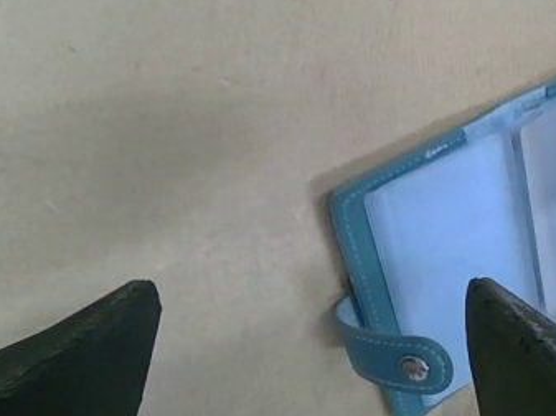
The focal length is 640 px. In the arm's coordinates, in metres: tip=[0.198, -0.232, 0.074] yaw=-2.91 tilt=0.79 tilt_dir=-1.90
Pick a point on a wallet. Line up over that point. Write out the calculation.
Wallet: at (510, 200)
Going straight down, the gripper lands at: (222, 232)
Gap right in the picture ≈ 0.112 m
Gap up in the picture ≈ 0.000 m
Picture right, in the arm's axes = (cos(yaw), sin(yaw)) = (cos(-2.91), sin(-2.91)) = (-0.973, -0.230)
Picture up, in the arm's axes = (-sin(yaw), cos(yaw)) = (0.230, -0.973)
Move = gap right × picture right + gap up × picture up = 0.112 × (-0.973, -0.230) + 0.000 × (0.230, -0.973) = (-0.109, -0.026) m
Goal = tip + move = (0.198, -0.232) + (-0.109, -0.026) = (0.089, -0.258) m
Length of the move = √((-0.109)² + (-0.026)²) = 0.112 m
Already lined up (within 0.02 m)? 0.112 ≥ 0.02, so no
